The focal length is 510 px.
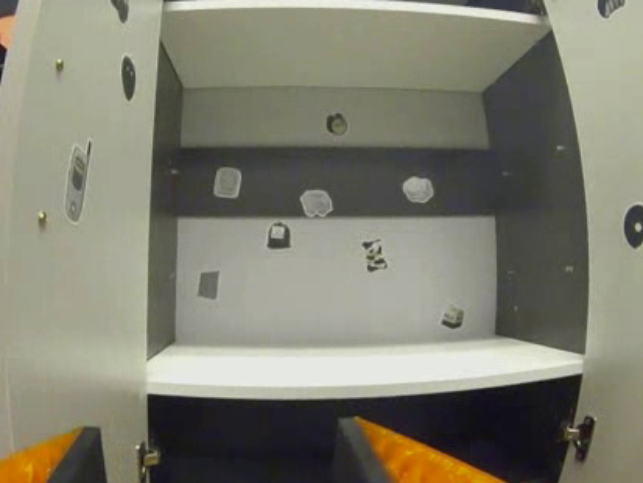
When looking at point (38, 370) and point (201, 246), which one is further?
point (201, 246)

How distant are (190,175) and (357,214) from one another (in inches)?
11.14

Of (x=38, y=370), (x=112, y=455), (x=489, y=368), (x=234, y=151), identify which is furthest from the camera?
(x=234, y=151)

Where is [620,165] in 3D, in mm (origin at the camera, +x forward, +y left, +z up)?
(463, -326, 82)

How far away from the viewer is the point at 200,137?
78.9 centimetres

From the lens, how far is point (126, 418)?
439 millimetres

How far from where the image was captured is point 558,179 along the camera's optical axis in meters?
0.622

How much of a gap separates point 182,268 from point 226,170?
0.642ft

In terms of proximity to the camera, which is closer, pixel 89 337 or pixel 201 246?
pixel 89 337

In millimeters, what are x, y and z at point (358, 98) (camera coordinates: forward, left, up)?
(825, -71, 275)

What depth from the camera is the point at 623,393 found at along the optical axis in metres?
0.436

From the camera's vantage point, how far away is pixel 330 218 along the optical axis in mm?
810

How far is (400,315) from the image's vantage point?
0.818 metres

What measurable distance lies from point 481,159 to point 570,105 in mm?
283

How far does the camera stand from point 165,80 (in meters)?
0.649

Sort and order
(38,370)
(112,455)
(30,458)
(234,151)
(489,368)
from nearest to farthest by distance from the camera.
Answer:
(30,458)
(38,370)
(112,455)
(489,368)
(234,151)

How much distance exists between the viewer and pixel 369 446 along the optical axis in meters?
0.144

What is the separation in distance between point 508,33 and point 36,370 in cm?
70.1

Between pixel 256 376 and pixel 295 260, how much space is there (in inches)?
10.85

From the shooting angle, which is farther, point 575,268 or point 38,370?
point 575,268

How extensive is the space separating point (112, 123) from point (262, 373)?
14.74 inches

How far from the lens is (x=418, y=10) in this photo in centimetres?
57.0

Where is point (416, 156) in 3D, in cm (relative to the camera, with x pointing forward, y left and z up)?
(83.2, -16.6, 16.0)
